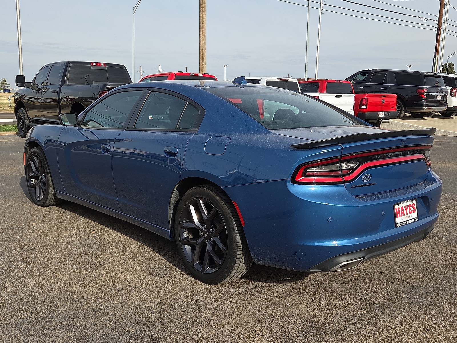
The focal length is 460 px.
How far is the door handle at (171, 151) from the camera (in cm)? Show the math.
Edge pixels: (163, 150), (178, 151)
Actual size ≈ 10.7 cm
Size in pixels = √((178 - 163)² + (151 - 150)²) = 15 px
Depth = focal length · actual size / size in pixels = 460 · 10.7 / 15 = 328.1 cm
